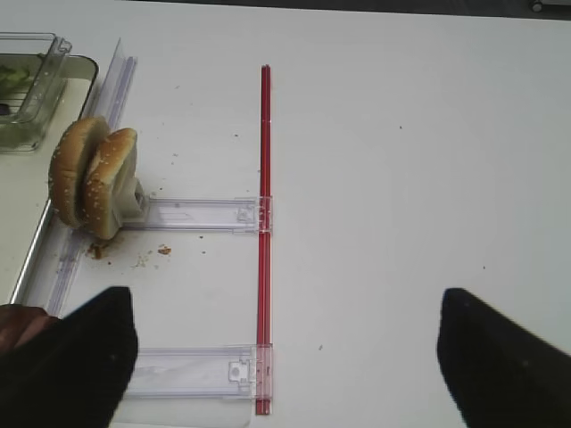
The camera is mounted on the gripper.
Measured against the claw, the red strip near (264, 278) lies left.
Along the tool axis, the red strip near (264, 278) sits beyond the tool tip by 22.1 cm.
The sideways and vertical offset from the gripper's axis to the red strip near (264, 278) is 1.8 cm left and 12.4 cm down.
